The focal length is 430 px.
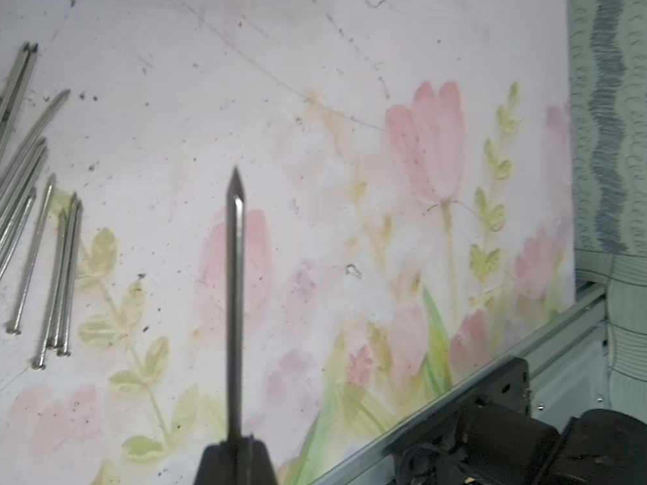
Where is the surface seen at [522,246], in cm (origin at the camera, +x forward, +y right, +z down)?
(51.2, 19.9, 0.2)

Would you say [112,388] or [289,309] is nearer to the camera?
[112,388]

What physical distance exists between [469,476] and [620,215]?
15.01 inches

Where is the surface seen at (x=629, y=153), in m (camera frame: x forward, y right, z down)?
(0.608, 0.354, -0.103)

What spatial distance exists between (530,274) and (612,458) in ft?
0.689

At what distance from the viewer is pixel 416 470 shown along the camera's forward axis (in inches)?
15.64

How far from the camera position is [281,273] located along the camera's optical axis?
0.298 meters

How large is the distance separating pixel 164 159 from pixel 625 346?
66.1cm

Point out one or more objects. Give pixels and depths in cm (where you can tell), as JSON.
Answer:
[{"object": "desk", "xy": [325, 64], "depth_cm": 30.9}, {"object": "single nail", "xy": [235, 300]}]

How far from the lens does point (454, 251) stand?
17.01 inches

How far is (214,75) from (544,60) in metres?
0.398

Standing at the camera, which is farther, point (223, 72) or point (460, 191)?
point (460, 191)

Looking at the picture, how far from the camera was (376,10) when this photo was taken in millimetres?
338

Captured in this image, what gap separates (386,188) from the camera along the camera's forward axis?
363 millimetres

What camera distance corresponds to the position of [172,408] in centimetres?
25.2

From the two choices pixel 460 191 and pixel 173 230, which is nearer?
pixel 173 230

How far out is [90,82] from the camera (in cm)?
20.2

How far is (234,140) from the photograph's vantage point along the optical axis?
0.866 feet
